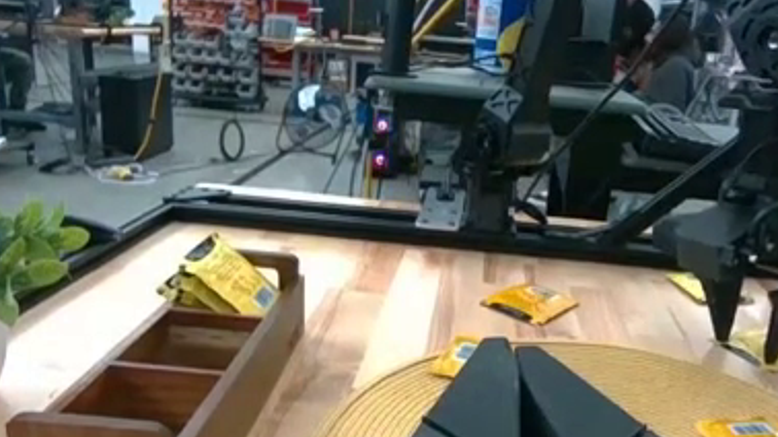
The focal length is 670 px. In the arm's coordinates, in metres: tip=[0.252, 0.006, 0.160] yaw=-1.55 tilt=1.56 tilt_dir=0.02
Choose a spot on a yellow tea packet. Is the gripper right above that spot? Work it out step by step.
Yellow tea packet: pixel (215, 262)
Spot straight below the gripper: below the picture
Offset right in the picture: about -0.175 m
Offset up in the picture: about 0.346 m
Picture right, in the arm's axes = (cos(yaw), sin(yaw)) = (cos(-1.55), sin(-1.55)) = (0.021, -1.000)
Picture up, in the arm's axes = (-sin(yaw), cos(yaw)) = (1.000, 0.021)
Move = offset right * picture right + offset up * picture up = -0.175 * (0.021, -1.000) + 0.346 * (1.000, 0.021) = (0.342, 0.182) m
New position = tip + move = (0.252, 0.006) + (0.342, 0.182) = (0.594, 0.188) m
Distance to move = sqrt(0.342^2 + 0.182^2) = 0.387 m
Lined up (within 0.02 m)? 0.387 >= 0.02, so no
